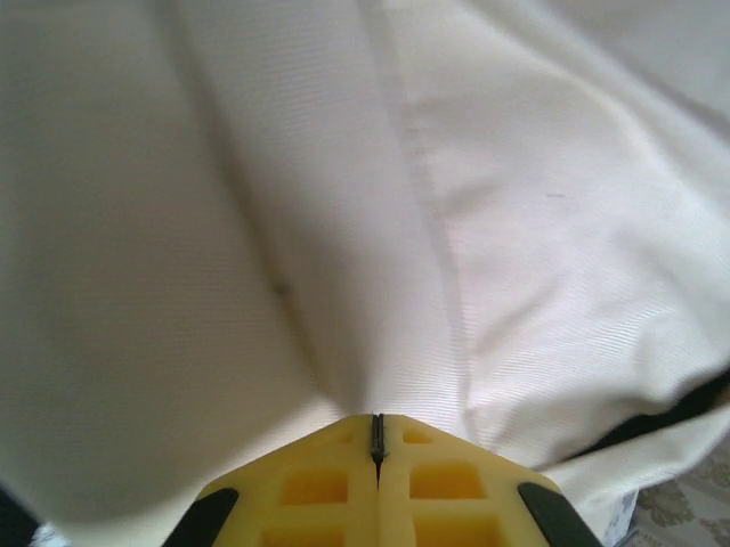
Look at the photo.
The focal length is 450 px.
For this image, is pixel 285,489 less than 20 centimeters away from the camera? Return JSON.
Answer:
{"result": true}
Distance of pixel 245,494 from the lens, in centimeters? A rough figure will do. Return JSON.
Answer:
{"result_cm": 6}
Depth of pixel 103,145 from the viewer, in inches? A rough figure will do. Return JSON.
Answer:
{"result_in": 3}
